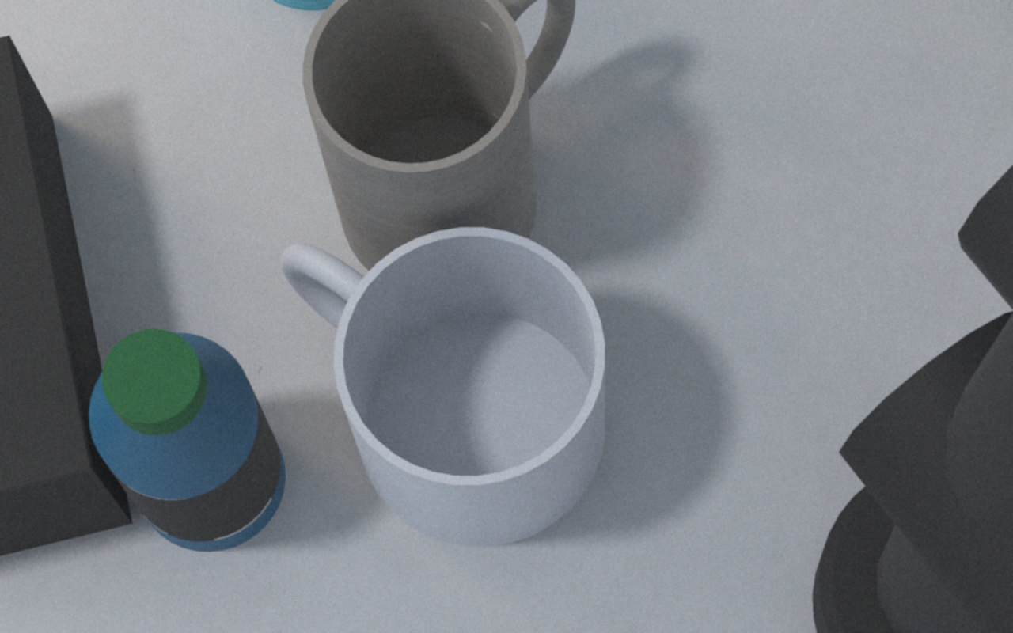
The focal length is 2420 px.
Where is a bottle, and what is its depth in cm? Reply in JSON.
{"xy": [187, 439], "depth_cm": 74.5}
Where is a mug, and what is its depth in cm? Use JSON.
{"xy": [465, 379], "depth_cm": 84.7}
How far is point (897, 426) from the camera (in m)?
0.65
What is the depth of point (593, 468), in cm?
82.6
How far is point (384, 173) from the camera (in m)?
0.76
